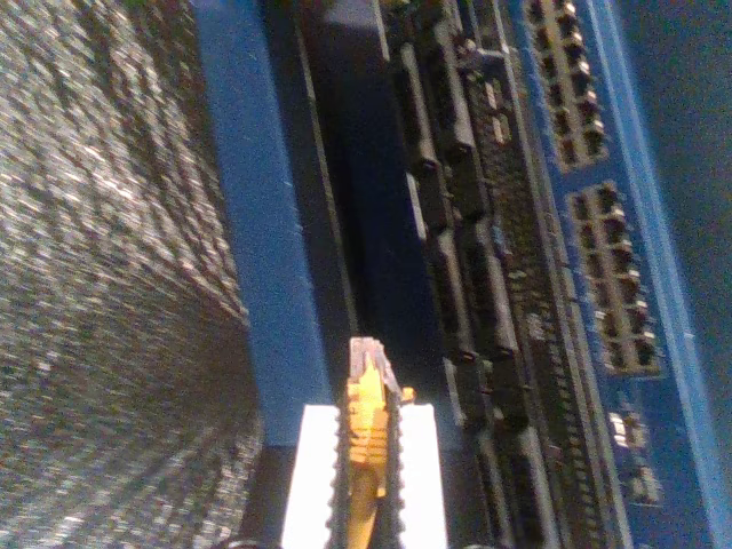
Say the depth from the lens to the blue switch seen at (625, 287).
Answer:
323 millimeters or so.
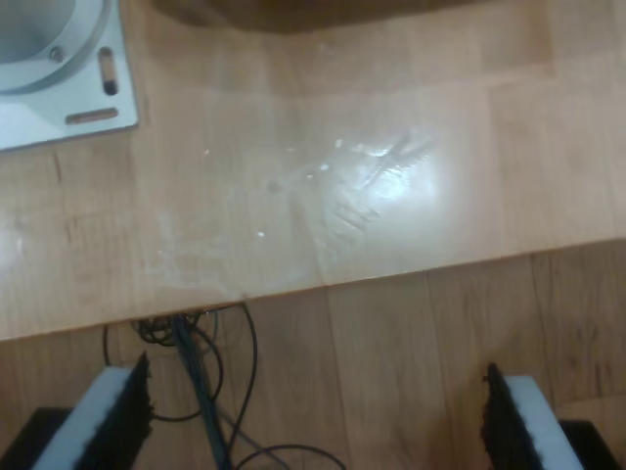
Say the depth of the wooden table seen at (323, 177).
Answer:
364 millimeters or so.
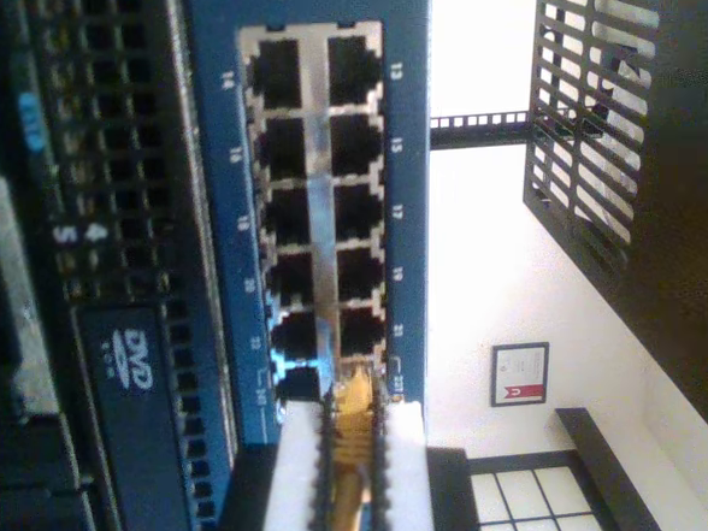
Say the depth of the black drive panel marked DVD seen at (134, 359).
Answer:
148 millimeters or so.
